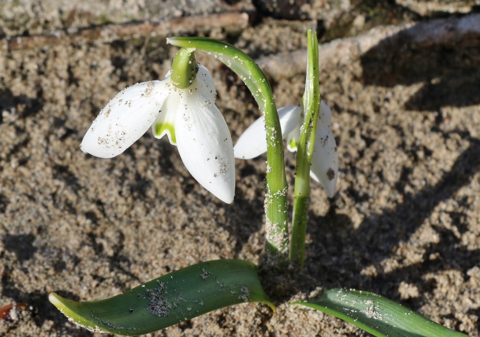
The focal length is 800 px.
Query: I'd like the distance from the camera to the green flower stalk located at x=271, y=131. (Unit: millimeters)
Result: 176
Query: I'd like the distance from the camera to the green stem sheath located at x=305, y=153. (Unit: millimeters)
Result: 188
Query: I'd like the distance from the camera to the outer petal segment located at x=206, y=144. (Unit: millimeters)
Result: 168
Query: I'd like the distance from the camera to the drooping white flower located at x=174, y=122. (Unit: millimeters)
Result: 173
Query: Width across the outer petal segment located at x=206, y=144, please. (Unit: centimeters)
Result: 1.1
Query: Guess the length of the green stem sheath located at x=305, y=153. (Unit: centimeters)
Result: 5.4
